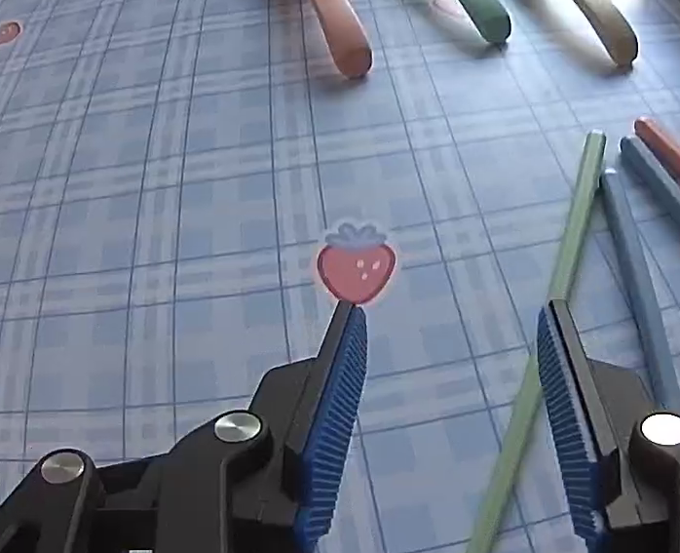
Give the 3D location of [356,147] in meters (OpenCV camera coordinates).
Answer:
(0.006, -0.047, 0.218)

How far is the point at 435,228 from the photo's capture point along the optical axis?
193 millimetres

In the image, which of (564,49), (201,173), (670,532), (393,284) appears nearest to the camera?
(670,532)

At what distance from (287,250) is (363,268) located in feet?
0.085

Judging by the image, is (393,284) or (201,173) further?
(201,173)

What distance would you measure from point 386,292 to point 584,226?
0.068 metres

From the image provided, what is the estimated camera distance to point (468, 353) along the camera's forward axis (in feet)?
0.550

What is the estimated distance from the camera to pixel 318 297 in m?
0.183

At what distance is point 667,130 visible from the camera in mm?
208

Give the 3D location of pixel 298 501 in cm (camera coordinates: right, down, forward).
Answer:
(-0.7, 3.2, 8.0)

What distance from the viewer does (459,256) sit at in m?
0.186

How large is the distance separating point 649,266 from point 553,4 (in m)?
0.161

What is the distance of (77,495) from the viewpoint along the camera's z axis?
77 mm

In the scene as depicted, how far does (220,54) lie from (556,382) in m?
0.223

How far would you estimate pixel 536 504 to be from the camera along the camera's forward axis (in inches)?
5.53

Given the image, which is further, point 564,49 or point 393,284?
point 564,49

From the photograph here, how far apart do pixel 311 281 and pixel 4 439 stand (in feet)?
0.372

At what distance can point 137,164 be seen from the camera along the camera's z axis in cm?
22.4

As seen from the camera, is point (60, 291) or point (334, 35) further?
point (334, 35)

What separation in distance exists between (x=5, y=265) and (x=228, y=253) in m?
0.090

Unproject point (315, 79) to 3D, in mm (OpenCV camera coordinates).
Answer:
(-12, -82, 243)

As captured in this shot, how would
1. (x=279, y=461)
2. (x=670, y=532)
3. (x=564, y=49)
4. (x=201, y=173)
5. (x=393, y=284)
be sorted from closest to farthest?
(x=670, y=532) < (x=279, y=461) < (x=393, y=284) < (x=201, y=173) < (x=564, y=49)

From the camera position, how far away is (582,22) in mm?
253
